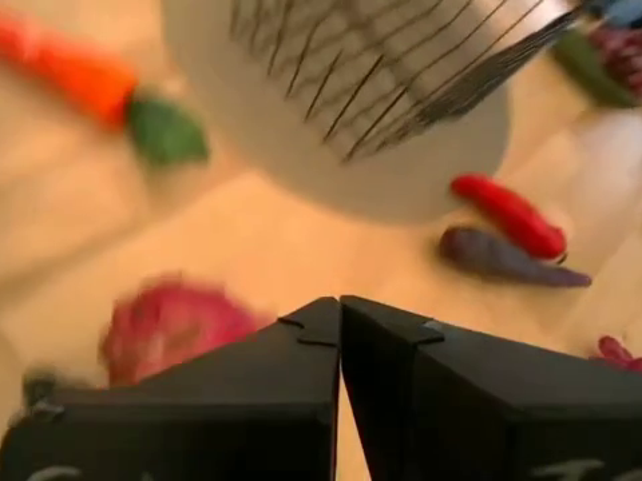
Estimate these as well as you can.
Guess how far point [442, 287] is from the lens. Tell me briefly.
It's 38.9 cm away.
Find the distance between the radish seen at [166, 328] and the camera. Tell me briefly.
About 20.4 cm from the camera.
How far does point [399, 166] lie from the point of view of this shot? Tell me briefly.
40.8 cm.
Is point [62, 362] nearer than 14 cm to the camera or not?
no
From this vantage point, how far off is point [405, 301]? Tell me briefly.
It's roughly 36.9 cm from the lens.
